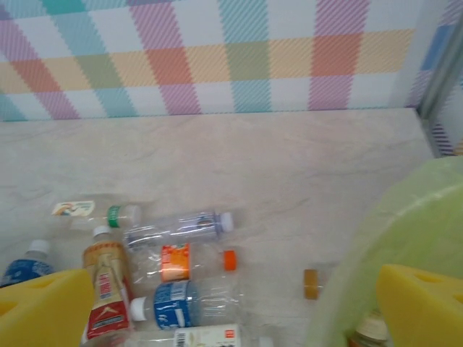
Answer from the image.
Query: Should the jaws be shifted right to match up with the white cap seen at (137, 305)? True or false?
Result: False.
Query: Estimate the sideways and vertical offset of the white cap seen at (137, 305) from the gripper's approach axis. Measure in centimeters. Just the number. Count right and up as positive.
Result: -12.8, -26.4
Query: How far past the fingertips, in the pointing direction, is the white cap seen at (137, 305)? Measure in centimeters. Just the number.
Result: 20.3
